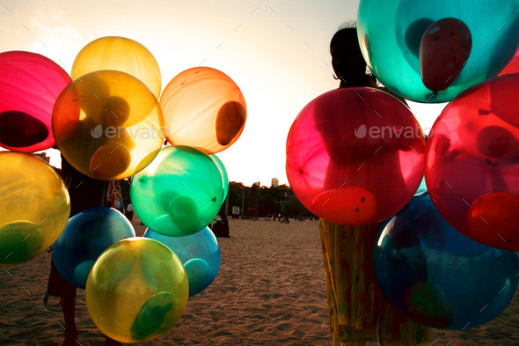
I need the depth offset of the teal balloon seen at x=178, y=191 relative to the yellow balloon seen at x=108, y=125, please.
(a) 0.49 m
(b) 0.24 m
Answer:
(b)
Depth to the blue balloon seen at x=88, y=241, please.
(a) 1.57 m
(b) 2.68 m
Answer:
(a)
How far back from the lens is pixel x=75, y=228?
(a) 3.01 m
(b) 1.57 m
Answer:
(b)
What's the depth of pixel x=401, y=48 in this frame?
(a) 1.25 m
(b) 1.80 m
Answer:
(a)
